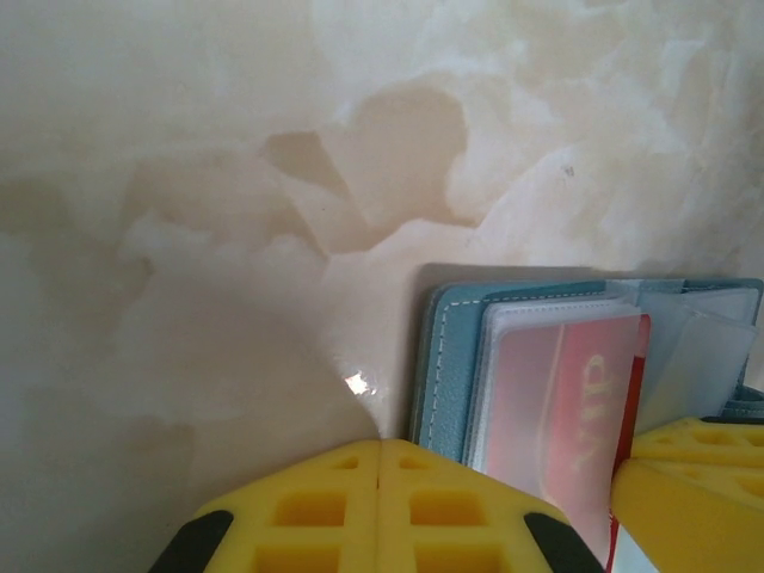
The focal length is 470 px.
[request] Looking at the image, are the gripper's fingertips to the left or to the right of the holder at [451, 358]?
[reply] Left
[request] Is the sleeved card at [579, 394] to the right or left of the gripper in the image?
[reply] Right
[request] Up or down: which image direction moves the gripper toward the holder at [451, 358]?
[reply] Up
